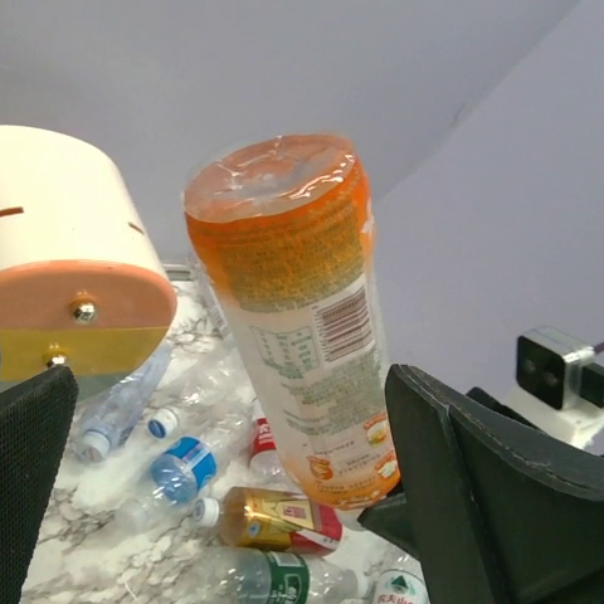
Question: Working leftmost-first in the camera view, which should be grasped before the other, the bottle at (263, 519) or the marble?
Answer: the marble

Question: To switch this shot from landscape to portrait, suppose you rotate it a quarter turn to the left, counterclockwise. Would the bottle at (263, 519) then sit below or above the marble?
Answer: above

